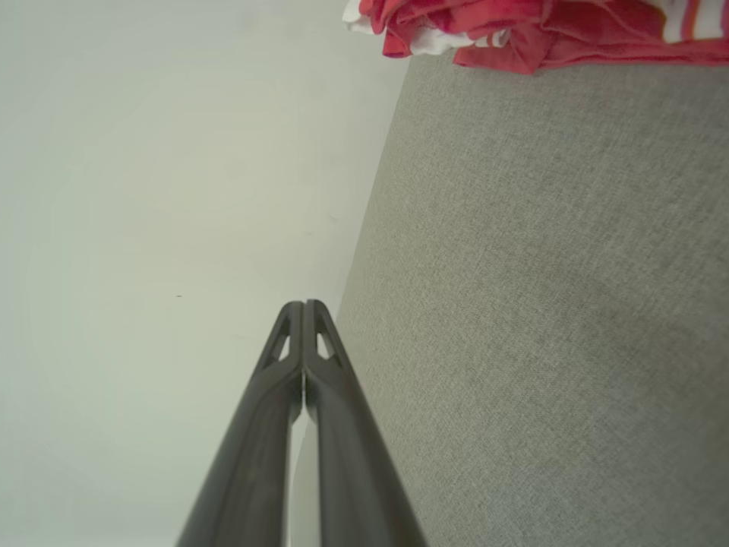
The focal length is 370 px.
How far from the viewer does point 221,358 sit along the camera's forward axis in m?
0.677

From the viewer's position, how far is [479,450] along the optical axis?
0.208 meters

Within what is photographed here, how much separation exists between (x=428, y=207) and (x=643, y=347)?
193mm

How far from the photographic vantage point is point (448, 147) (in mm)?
298

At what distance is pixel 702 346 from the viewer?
12.8 cm

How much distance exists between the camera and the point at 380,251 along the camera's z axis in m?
0.406

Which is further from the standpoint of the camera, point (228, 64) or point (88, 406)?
point (88, 406)

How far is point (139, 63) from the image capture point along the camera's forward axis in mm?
475

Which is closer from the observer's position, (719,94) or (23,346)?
(719,94)

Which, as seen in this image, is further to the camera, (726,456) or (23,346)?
(23,346)

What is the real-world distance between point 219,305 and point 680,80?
627mm

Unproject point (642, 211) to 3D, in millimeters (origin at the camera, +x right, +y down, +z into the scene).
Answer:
(103, -23, 151)

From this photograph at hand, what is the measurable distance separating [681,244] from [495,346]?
0.095m

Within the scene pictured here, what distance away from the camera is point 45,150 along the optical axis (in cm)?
44.1

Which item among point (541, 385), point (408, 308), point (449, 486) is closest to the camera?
point (541, 385)

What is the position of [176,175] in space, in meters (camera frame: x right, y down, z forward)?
(-0.284, -0.149, 0.540)

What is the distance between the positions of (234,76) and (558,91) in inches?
17.91

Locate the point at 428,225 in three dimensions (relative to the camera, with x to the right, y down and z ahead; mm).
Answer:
(49, -38, 306)

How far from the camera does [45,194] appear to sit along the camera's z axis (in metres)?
0.456

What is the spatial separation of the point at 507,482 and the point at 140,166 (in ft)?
1.923

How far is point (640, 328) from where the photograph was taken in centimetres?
14.5

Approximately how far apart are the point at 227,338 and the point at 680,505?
2.133 feet

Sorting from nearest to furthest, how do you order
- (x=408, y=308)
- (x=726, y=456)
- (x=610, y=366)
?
(x=726, y=456)
(x=610, y=366)
(x=408, y=308)
